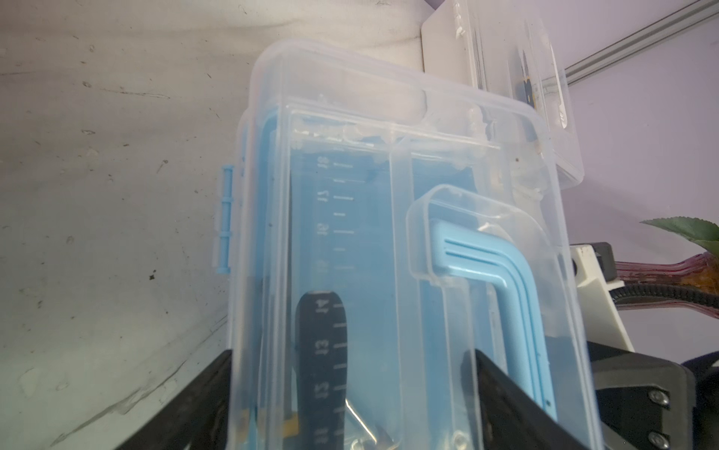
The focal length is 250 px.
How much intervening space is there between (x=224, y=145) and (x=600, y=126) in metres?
0.78

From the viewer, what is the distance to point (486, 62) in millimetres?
318

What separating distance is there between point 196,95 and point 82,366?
6.28 inches

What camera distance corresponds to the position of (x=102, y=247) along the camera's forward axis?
0.14 meters

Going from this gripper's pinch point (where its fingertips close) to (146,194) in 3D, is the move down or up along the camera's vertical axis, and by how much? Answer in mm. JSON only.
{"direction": "up", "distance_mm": 66}

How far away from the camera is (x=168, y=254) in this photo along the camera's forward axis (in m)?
0.15

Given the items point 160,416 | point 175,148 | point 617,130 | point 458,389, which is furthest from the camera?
point 617,130

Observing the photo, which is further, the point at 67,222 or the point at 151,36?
the point at 151,36

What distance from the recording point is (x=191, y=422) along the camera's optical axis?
0.217 ft

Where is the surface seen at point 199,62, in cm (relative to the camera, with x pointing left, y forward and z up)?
(11.0, 17.9, 10.6)

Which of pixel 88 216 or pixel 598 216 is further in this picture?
pixel 598 216

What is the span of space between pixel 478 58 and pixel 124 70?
0.35m

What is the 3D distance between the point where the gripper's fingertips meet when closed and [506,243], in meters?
0.08

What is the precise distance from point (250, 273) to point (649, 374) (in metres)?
0.23

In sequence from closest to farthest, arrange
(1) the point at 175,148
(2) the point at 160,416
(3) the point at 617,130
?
(2) the point at 160,416 → (1) the point at 175,148 → (3) the point at 617,130

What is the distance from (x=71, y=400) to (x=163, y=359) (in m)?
0.04

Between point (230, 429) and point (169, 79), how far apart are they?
193mm

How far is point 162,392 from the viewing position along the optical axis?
0.14 metres

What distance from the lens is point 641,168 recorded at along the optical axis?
52.9 cm

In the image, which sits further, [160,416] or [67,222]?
[67,222]

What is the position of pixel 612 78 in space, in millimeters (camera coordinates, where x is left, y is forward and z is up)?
(-579, 563, 301)

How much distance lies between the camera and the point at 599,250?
20.3 cm

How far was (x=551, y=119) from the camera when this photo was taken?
0.32m

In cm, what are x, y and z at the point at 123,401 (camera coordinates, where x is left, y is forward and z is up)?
(12.1, 13.1, -8.8)

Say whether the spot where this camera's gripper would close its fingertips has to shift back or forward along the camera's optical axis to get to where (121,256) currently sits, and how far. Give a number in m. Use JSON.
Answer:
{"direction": "forward", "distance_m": 0.044}

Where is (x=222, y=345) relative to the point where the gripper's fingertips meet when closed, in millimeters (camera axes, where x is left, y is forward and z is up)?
(85, 66, -24)

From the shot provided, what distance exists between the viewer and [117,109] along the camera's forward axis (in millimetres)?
148
